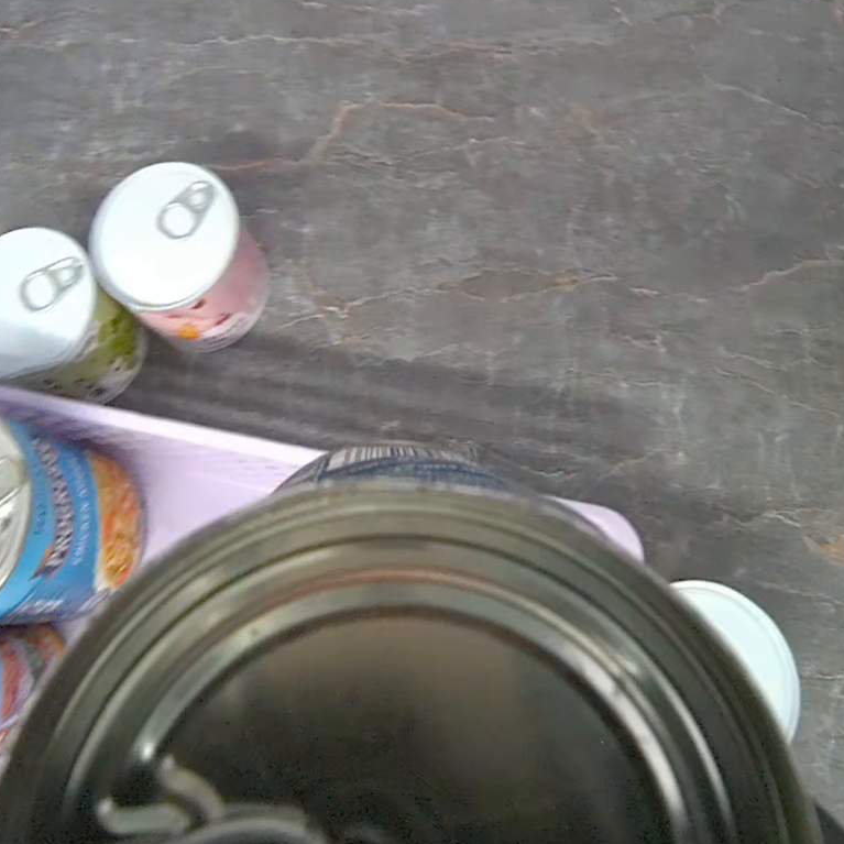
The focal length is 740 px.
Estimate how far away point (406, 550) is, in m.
0.08
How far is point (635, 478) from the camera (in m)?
0.38
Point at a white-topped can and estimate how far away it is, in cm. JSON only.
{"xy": [177, 259], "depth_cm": 36.2}
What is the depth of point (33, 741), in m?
0.08
